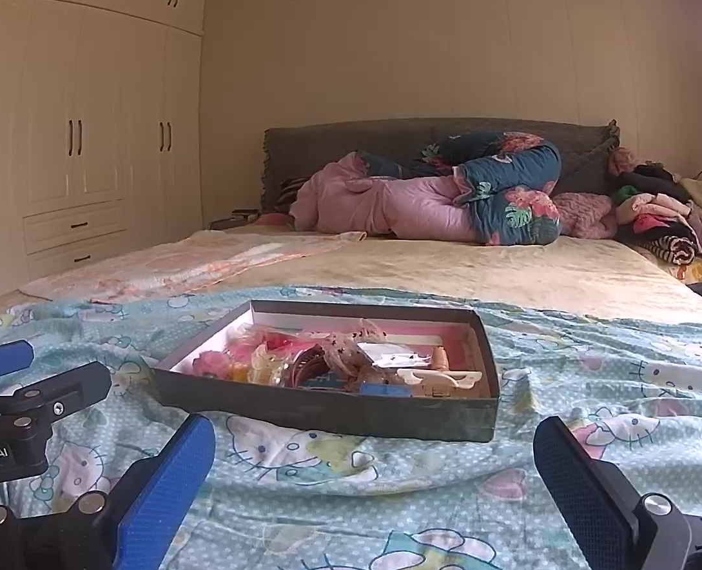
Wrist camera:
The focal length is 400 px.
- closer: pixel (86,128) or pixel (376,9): pixel (86,128)
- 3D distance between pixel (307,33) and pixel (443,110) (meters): 1.2
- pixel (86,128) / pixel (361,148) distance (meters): 1.8
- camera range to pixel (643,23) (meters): 1.6
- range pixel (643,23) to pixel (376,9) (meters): 1.8
